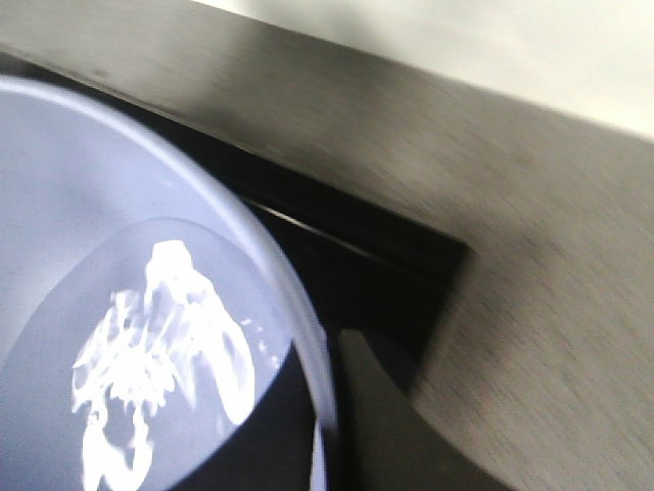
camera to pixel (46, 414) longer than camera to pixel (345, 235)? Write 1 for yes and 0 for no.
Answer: 0
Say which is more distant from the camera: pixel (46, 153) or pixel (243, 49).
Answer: Pixel (243, 49) is further away.
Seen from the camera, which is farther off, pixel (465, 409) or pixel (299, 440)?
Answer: My answer is pixel (465, 409).
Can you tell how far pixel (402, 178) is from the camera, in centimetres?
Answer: The camera is 34.8 cm from pixel (402, 178).
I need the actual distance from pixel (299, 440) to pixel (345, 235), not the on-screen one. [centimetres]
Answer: Roughly 26.8 cm in a straight line.
